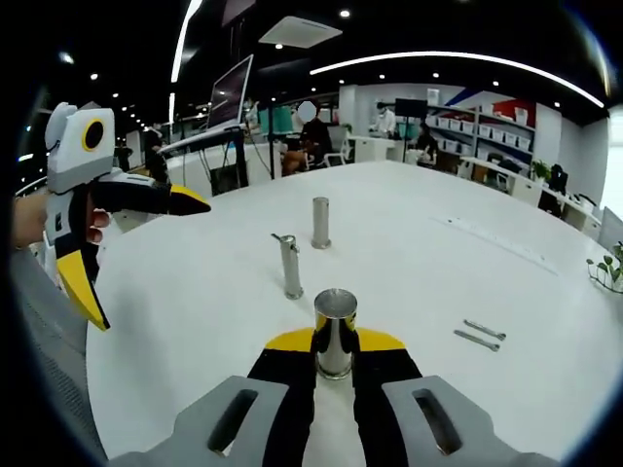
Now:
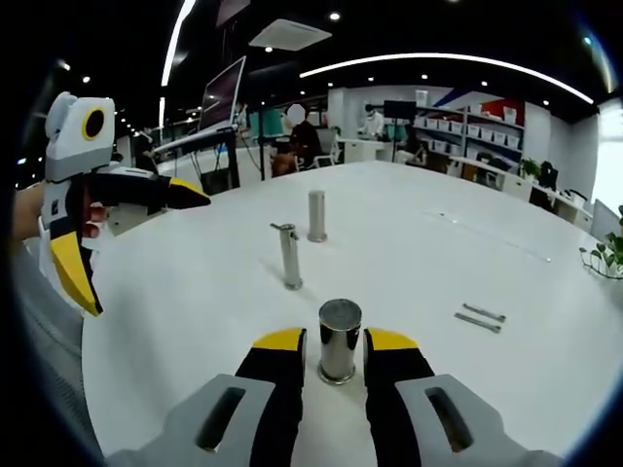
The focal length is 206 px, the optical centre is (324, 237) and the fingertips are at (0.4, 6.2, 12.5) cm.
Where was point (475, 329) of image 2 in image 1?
[474, 346]
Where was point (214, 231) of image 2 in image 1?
[217, 235]
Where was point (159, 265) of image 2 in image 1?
[161, 269]
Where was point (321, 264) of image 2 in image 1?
[324, 269]
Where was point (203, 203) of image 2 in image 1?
[205, 210]
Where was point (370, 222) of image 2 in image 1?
[376, 228]
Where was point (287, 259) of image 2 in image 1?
[288, 270]
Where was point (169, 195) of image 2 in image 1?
[171, 202]
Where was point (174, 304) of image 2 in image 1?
[176, 309]
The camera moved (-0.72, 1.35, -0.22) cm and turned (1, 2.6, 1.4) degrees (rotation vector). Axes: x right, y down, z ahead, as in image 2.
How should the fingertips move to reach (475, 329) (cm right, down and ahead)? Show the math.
Match in image 1: (474, 346)
Lens distortion: too large to triangulate
Depth: about 13.4 cm
Right of the camera: about 13.5 cm
Down from the camera: about 8.2 cm
Offset = (right, down, depth) - fingertips = (13.5, 8.2, 13.4) - (0.4, 6.2, 12.5) = (13.1, 2.0, 0.9) cm
Between the fingers? no
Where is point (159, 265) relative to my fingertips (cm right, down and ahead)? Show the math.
Match in image 1: (161, 269)
Lens distortion: too large to triangulate
Depth: about 21.3 cm
Right of the camera: about -22.7 cm
Down from the camera: about 3.8 cm
Offset = (right, down, depth) - fingertips = (-22.7, 3.8, 21.3) - (0.4, 6.2, 12.5) = (-23.1, -2.4, 8.8) cm
Between the fingers? no
